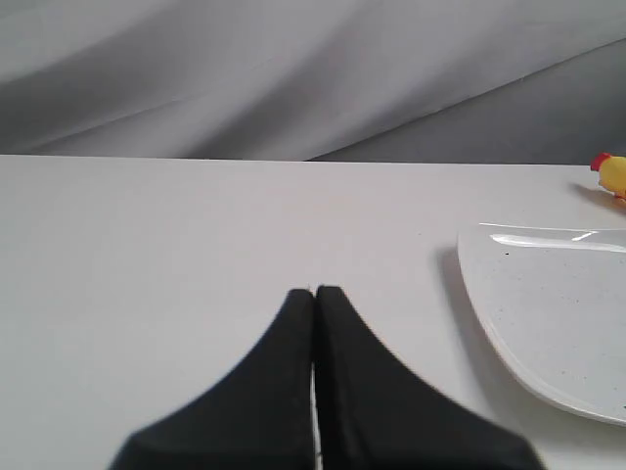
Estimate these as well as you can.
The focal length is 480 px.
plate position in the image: x=510, y=323
